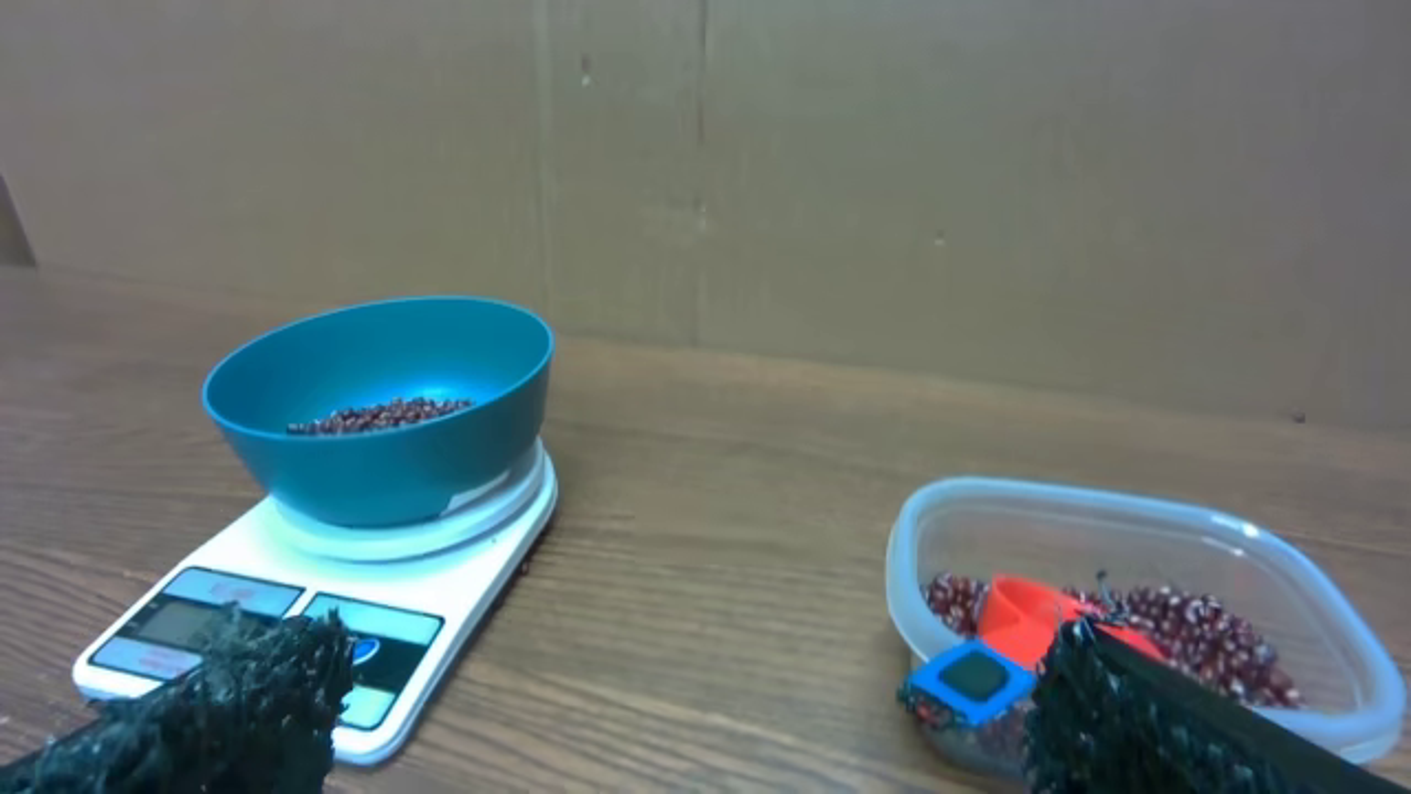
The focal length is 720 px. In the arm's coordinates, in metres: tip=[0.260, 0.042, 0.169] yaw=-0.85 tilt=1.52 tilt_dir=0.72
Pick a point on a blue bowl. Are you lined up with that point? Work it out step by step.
Blue bowl: at (444, 349)
Spot straight below the gripper: below the image
Offset right in the image: about -0.160 m
Offset up in the image: about 0.338 m
Image right, in the arm's axes = (cos(yaw), sin(yaw)) = (cos(-0.85), sin(-0.85)) = (0.660, -0.751)
Image up, in the arm's axes = (-sin(yaw), cos(yaw)) = (0.751, 0.660)
Move = offset right * image right + offset up * image up = -0.160 * (0.660, -0.751) + 0.338 * (0.751, 0.660) = (0.148, 0.343) m
Goal = tip + move = (0.260, 0.042) + (0.148, 0.343) = (0.408, 0.385) m
Distance to move = sqrt(0.148^2 + 0.343^2) = 0.374 m
Lined up (within 0.02 m)? 0.374 >= 0.02, so no
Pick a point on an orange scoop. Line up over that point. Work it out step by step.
Orange scoop: at (1026, 620)
Spot straight below the gripper: below the image
Offset right in the image: about 0.122 m
Offset up in the image: about 0.127 m
Image right, in the arm's axes = (cos(yaw), sin(yaw)) = (cos(-0.85), sin(-0.85)) = (0.660, -0.751)
Image up, in the arm's axes = (-sin(yaw), cos(yaw)) = (0.751, 0.660)
Move = offset right * image right + offset up * image up = 0.122 * (0.660, -0.751) + 0.127 * (0.751, 0.660) = (0.176, -0.008) m
Goal = tip + move = (0.260, 0.042) + (0.176, -0.008) = (0.436, 0.034) m
Distance to move = sqrt(0.176^2 + (-0.008)^2) = 0.176 m
Lined up before moving (within 0.02 m)? 0.176 >= 0.02, so no
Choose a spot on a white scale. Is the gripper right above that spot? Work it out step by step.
White scale: at (413, 581)
Spot straight below the gripper: below the image
Offset right in the image: about -0.132 m
Offset up in the image: about 0.186 m
Image right, in the arm's axes = (cos(yaw), sin(yaw)) = (cos(-0.85), sin(-0.85)) = (0.660, -0.751)
Image up, in the arm's axes = (-sin(yaw), cos(yaw)) = (0.751, 0.660)
Move = offset right * image right + offset up * image up = -0.132 * (0.660, -0.751) + 0.186 * (0.751, 0.660) = (0.053, 0.222) m
Goal = tip + move = (0.260, 0.042) + (0.053, 0.222) = (0.313, 0.264) m
Distance to move = sqrt(0.053^2 + 0.222^2) = 0.228 m
Lined up (within 0.02 m)? 0.228 >= 0.02, so no
